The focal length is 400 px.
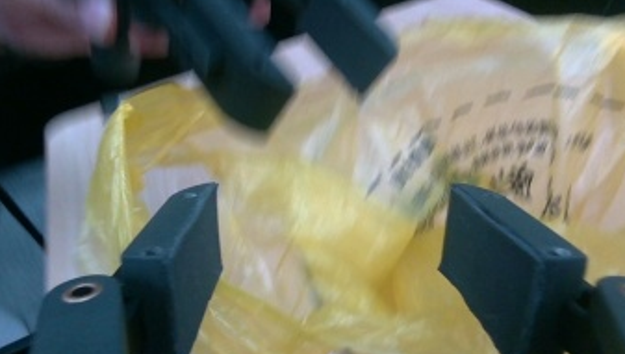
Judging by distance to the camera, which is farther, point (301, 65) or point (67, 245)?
point (301, 65)

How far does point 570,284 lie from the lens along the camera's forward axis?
0.230ft

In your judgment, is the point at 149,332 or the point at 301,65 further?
the point at 301,65

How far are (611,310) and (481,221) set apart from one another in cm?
3.0

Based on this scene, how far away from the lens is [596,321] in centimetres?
6.4

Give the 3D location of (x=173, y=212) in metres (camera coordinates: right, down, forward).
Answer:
(-0.029, 0.007, 0.083)

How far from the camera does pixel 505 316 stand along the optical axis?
0.259ft

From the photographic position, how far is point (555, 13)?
1.279 metres

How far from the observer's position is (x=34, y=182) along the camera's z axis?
1.328 m

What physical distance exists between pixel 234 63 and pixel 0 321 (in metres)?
0.304

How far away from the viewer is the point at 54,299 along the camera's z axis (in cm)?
6.1

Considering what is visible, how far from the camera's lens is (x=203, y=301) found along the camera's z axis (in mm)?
84

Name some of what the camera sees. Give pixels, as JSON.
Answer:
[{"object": "bag", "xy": [499, 160]}]

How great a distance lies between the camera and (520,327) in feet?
0.244

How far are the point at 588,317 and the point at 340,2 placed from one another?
12.1 cm

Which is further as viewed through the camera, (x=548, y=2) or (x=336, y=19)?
(x=548, y=2)

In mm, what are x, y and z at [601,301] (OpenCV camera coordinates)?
(45, 20, 64)

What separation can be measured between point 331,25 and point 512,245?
0.106m
